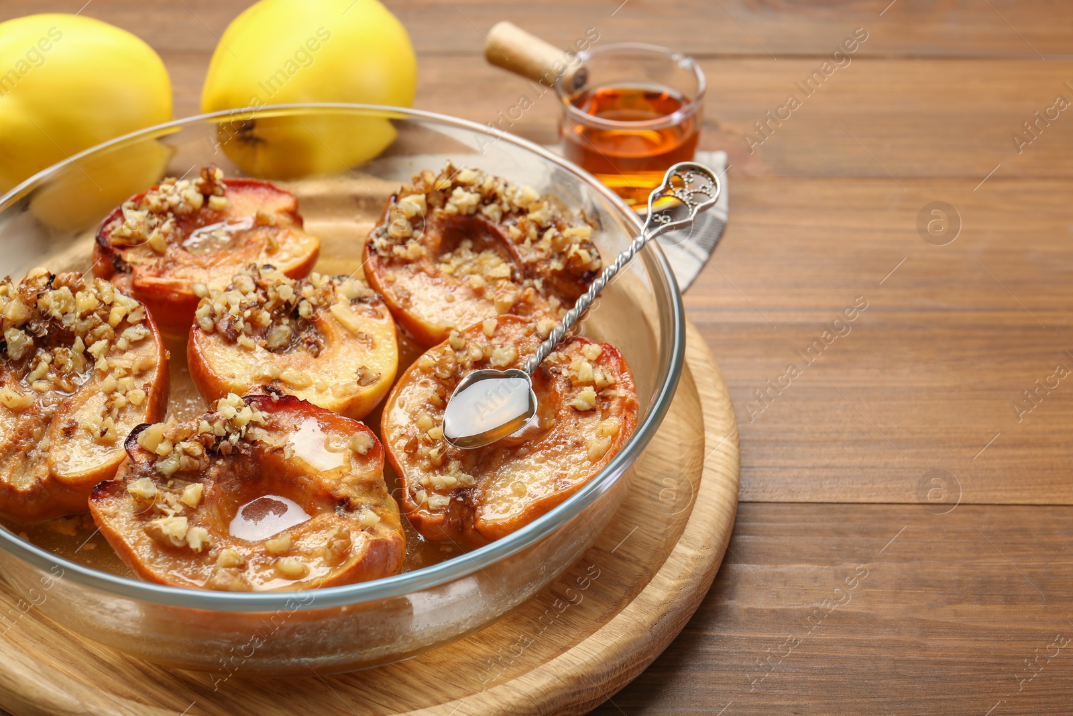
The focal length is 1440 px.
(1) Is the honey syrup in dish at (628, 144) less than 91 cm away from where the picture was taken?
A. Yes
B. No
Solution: A. Yes
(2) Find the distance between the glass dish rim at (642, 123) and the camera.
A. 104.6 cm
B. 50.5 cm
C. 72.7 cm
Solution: B. 50.5 cm
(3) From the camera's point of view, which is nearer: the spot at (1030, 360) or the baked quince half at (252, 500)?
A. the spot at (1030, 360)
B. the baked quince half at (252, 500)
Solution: B. the baked quince half at (252, 500)
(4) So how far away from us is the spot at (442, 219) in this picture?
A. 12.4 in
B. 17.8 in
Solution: B. 17.8 in
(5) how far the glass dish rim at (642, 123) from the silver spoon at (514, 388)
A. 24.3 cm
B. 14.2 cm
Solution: B. 14.2 cm
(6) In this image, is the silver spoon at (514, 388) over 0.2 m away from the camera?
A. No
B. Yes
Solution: B. Yes
